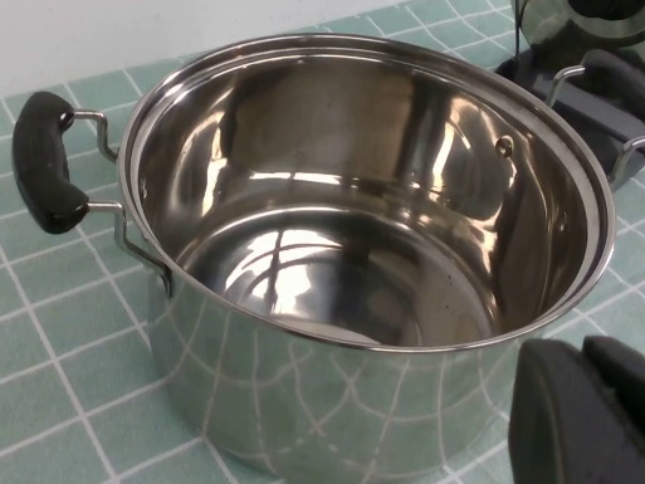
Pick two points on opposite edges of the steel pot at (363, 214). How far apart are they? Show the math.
True size ~ 23.2 cm
Opposite edges: (213, 53), (491, 423)
Size in the image = sqrt((491 - 213)**2 + (423 - 53)**2) = 463 px
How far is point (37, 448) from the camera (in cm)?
37.3
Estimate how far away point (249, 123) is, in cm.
44.3
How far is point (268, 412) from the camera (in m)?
0.318
